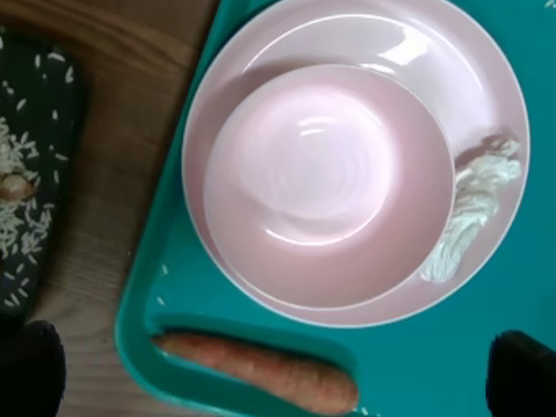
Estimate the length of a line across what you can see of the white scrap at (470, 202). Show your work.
Actual size ≈ 9.0 cm
Endpoints: (425, 280), (508, 139)
Size in the image = √((508 − 425)² + (280 − 139)²) = 164 px
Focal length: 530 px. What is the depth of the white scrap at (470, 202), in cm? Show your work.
Depth = focal length × actual size ÷ size in the image = 530 × 9.0 ÷ 164 = 29.1 cm
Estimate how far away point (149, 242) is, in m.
0.29
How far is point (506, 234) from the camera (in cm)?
31.9
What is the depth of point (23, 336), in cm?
8.4
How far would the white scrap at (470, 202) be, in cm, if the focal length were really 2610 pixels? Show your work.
Depth = focal length × actual size ÷ size in the image = 2610 × 9.0 ÷ 164 = 143.2 cm
